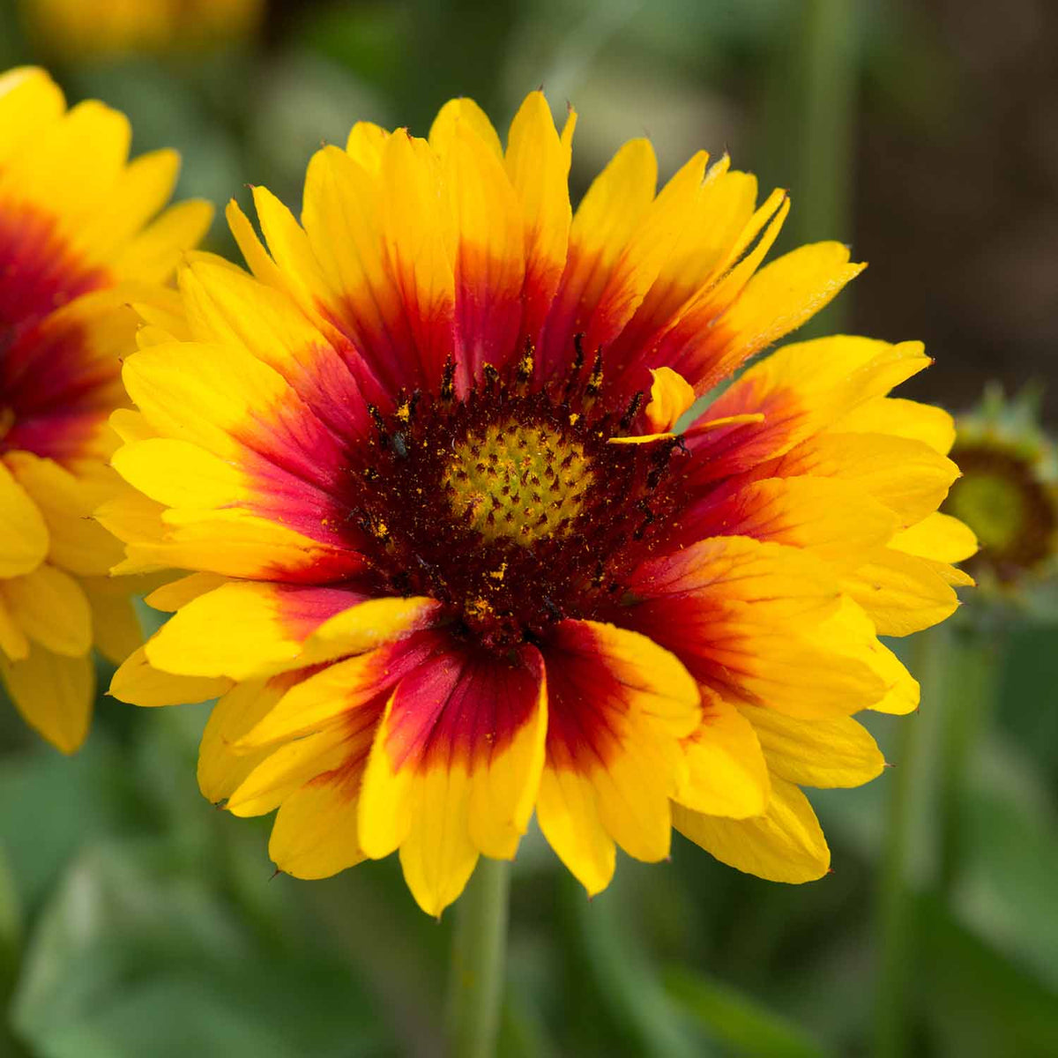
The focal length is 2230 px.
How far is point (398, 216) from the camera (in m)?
0.20
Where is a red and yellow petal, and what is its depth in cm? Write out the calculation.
Location: (277, 629)
Endpoints: (146, 646), (434, 610)
Size in the image = √((434 - 146)² + (646 - 610)²) = 290 px
True size ≈ 2.4 cm
Depth = focal length × true size / size in the image = 2230 × 2.4 / 290 = 18.5 cm
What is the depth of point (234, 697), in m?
0.19
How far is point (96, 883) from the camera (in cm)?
26.7
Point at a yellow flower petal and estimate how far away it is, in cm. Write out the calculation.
Location: (765, 838)
Endpoints: (674, 825), (829, 848)
Size in the image = √((829 - 674)² + (848 - 825)²) = 157 px
True size ≈ 1.3 cm
Depth = focal length × true size / size in the image = 2230 × 1.3 / 157 = 18.5 cm
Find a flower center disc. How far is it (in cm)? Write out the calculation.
Location: (517, 482)
Endpoints: (443, 483), (593, 480)
Size in the image = √((593 - 443)² + (483 - 480)²) = 150 px
True size ≈ 1.5 cm
Depth = focal length × true size / size in the image = 2230 × 1.5 / 150 = 22.3 cm
